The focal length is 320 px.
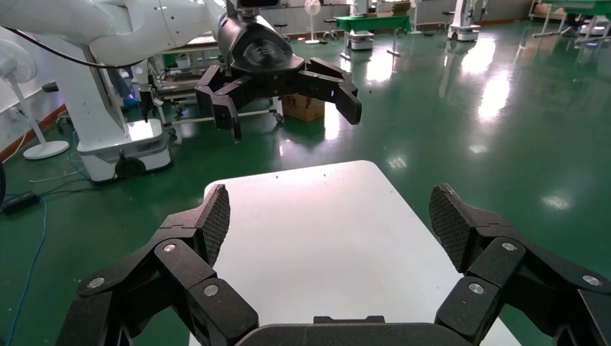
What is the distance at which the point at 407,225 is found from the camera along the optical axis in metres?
0.806

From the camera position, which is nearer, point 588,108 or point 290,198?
point 290,198

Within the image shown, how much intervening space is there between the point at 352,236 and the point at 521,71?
3.932 metres

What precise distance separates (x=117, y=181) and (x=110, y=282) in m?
2.416

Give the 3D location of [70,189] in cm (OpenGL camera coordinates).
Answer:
(-158.5, -9.1, -207.9)

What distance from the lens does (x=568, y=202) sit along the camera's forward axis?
173.6 cm

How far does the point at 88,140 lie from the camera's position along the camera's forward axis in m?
1.958

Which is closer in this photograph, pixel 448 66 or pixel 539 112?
pixel 539 112

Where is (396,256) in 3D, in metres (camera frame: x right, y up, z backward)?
(0.205, -0.184, -0.723)

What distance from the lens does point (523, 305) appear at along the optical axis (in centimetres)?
9.7

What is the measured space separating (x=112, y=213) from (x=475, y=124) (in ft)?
8.948

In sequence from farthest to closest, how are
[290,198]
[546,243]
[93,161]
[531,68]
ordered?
[531,68] > [93,161] > [546,243] > [290,198]

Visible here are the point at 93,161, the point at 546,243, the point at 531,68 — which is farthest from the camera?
the point at 531,68

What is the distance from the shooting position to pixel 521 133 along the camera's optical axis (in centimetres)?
240.0

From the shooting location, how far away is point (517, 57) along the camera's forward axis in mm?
4093

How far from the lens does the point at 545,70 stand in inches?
142.16

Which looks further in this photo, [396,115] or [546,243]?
[396,115]

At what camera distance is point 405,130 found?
253.7cm

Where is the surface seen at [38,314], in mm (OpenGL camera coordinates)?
(-1131, -582, -1310)

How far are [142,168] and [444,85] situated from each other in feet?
9.882

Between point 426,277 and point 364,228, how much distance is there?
7.70 inches

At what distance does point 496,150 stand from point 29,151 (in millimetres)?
3662

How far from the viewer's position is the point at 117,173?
2.145m
